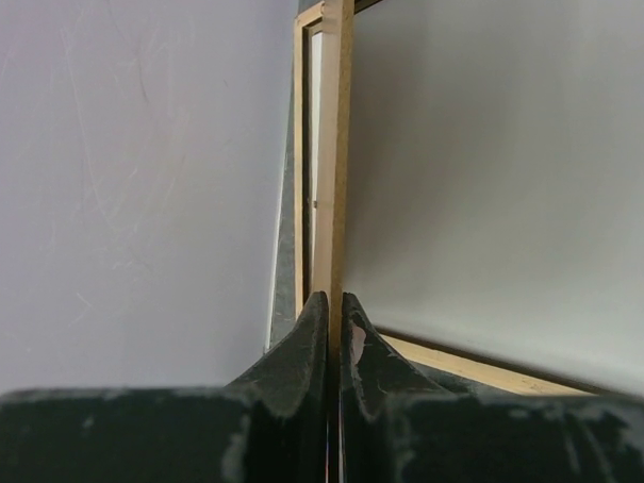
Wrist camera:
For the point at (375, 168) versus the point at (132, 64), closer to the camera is the point at (375, 168).
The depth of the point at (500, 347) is 33.1 cm.
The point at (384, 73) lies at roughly 42.1 cm from the camera.
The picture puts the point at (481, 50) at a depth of 33.8 cm.
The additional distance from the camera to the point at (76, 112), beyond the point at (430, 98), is 10.9 cm.
